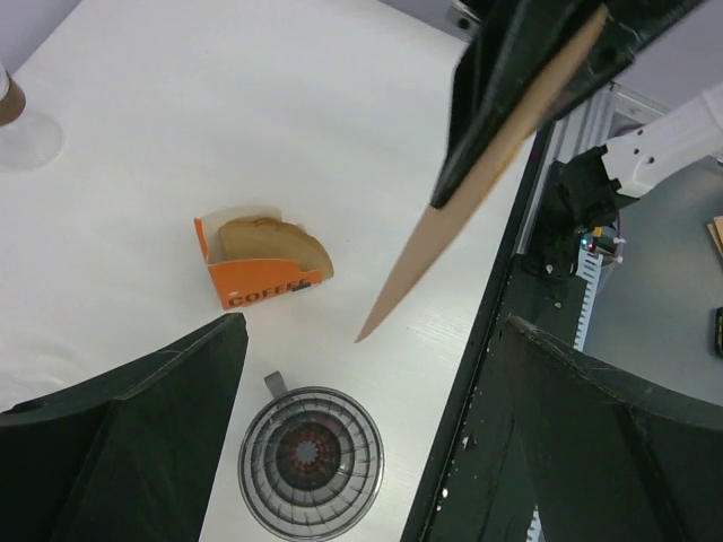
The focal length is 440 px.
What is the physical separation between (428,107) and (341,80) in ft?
0.47

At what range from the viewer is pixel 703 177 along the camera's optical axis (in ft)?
2.44

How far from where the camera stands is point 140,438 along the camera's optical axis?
0.276 ft

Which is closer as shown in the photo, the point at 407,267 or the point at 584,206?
the point at 407,267

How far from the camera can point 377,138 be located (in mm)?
658

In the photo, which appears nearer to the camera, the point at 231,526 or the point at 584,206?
the point at 231,526

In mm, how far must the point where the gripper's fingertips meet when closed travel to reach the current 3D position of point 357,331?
420

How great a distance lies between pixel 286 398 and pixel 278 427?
0.110 ft

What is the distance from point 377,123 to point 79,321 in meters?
0.48

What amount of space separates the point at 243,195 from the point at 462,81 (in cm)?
44.1

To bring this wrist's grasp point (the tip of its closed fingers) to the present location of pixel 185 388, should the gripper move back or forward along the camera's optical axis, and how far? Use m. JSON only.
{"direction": "back", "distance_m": 0.046}

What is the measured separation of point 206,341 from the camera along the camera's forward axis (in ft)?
0.38

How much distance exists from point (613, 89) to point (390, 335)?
0.60 m

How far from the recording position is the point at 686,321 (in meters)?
0.65

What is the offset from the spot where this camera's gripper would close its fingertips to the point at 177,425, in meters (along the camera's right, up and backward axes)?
(-0.044, -0.016, 0.049)

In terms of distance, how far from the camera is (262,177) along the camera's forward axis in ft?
1.99

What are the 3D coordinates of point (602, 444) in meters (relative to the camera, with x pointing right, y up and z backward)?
(0.044, -0.032, -0.082)

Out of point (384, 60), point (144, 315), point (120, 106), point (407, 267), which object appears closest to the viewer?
point (407, 267)

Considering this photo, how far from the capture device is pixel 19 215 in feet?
1.76

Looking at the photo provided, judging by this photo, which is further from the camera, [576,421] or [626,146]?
[626,146]

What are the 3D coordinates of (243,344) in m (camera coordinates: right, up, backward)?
(-0.042, -0.025, -0.150)

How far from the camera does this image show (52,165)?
0.56 m

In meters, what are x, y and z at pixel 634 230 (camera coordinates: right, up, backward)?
(0.418, 0.064, -0.685)

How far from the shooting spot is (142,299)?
0.53 metres

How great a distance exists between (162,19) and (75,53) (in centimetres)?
13.3

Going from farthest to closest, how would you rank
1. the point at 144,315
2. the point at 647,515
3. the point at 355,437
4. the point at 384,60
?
the point at 384,60
the point at 144,315
the point at 355,437
the point at 647,515

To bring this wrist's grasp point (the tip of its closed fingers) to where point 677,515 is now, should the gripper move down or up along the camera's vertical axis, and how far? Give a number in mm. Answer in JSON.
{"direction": "down", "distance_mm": 17}
